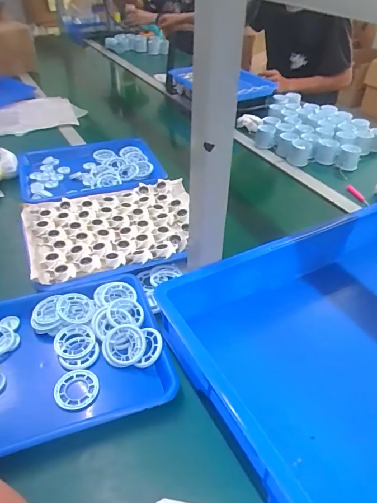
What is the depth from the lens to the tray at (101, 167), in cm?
99.7
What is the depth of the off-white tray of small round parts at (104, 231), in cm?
78.5
